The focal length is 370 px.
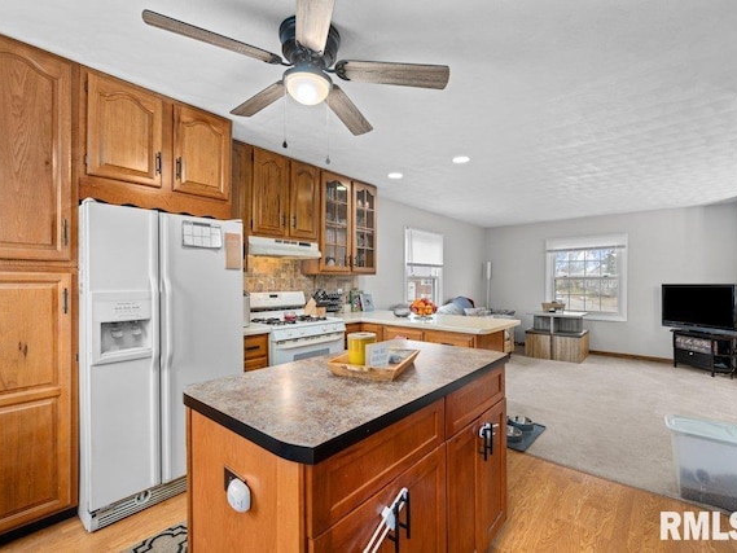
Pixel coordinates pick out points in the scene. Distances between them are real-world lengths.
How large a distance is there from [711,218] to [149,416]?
23.3ft

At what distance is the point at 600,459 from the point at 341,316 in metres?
2.48

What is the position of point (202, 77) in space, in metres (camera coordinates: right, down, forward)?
(-0.93, -1.12, 2.06)

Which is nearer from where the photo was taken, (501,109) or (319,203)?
(501,109)

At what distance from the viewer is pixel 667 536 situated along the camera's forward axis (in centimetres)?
185

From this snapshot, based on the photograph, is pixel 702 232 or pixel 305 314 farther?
pixel 702 232

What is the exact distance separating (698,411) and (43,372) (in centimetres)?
514

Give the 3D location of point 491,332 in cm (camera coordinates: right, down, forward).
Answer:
(101, 46, 301)

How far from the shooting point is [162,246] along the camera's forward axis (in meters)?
2.08

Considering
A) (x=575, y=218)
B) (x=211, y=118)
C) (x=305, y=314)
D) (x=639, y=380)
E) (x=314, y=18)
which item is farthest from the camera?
(x=575, y=218)

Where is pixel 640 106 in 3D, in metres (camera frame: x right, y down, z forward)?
(1.75, -1.09, 2.36)

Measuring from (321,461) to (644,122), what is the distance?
3.09 m

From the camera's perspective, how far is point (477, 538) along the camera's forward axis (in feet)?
4.96

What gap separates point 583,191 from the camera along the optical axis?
4.47 m

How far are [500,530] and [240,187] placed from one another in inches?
112

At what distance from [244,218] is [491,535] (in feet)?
8.56

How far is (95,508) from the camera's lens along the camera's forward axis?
1843mm

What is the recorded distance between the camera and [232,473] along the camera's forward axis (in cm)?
101

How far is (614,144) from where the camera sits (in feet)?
9.84

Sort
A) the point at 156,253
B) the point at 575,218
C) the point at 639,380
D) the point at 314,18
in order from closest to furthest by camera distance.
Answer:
the point at 314,18, the point at 156,253, the point at 639,380, the point at 575,218

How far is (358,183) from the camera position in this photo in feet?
13.7

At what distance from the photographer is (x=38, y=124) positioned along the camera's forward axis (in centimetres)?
183

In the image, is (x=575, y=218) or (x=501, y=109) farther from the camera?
(x=575, y=218)
